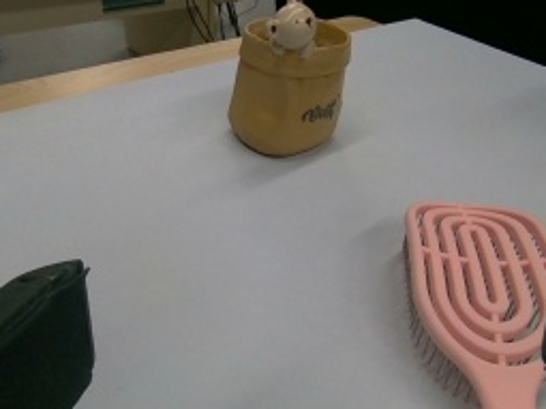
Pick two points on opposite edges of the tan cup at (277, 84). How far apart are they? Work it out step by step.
Physical size: about 7.4 cm
Edge pixels: (237, 77), (340, 95)
Apparent size = sqrt((340 - 237)^2 + (95 - 77)^2) = 105 px
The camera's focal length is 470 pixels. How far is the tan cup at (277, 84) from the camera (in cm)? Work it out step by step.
Distance from the camera = focal length * physical size / apparent size = 470 * 7.4 / 105 = 33.1 cm
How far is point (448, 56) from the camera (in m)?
0.548
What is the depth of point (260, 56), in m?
0.299
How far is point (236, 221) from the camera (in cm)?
28.0
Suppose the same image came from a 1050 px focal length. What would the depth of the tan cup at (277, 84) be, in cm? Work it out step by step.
Distance from the camera = focal length * physical size / apparent size = 1050 * 7.4 / 105 = 74.0 cm
